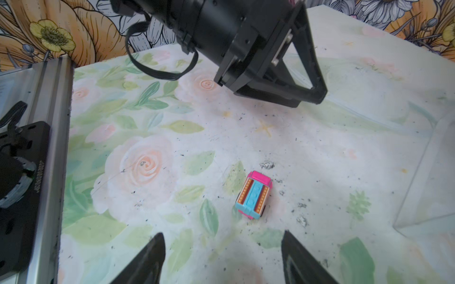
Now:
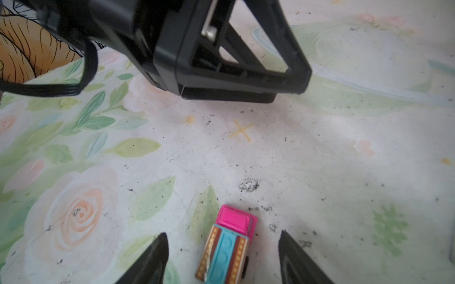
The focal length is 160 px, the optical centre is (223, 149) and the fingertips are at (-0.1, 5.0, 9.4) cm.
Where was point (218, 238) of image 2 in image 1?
[251, 184]
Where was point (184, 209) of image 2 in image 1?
[221, 172]
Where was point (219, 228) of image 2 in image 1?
[252, 179]
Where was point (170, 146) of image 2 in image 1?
[211, 130]
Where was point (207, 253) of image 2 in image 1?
[244, 191]
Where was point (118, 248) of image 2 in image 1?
[174, 190]
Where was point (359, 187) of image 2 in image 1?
[343, 177]
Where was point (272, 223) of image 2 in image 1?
[281, 190]
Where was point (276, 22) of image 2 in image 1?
[310, 59]
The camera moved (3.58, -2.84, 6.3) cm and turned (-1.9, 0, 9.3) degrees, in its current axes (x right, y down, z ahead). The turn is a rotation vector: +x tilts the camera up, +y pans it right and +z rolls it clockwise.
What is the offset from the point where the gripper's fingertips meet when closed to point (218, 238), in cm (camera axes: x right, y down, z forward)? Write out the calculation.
Same point in image 1: (251, 184)
Lens distortion: small
With the camera's turn undone = (251, 184) rotated by (1.9, 0, -9.3) degrees = (256, 174)
Shift in y = 174 - 238 = -64 px
Pixels from centre = 174 - 149 = 25 px
Depth = (focal length · move down - pixels from centre · move ahead) / shift = (160 · (-2.84) - 25 · 6.3) / (-64) = (-454.4 - 157.5) / (-64) = -611.9 / (-64) = 9.6 cm
Right of the camera ≈ -0.3 cm
Down from the camera ≈ 5.0 cm
From the fingertips = (right, down, depth) - fingertips = (-0.3, 5.0, 9.6) - (-0.1, 5.0, 9.4) = (-0.2, 0.0, 0.2) cm
Between the fingers? yes
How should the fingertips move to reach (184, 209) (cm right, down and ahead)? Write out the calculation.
Same point in image 1: (221, 172)
Lens distortion: small
With the camera's turn undone = (221, 172) rotated by (1.9, 0, -9.3) degrees = (224, 167)
Shift in y = 167 - 209 = -42 px
Pixels from centre = 167 - 149 = 18 px
Depth = (focal length · move down - pixels from centre · move ahead) / shift = (160 · (-2.84) - 18 · 6.3) / (-42) = (-454.4 - 113.4) / (-42) = -567.8 / (-42) = 13.5 cm
Right of the camera ≈ -3.3 cm
Down from the camera ≈ 4.7 cm
From the fingertips = (right, down, depth) - fingertips = (-3.3, 4.7, 13.5) - (-0.1, 5.0, 9.4) = (-3.2, -0.3, 4.1) cm
Between the fingers? no
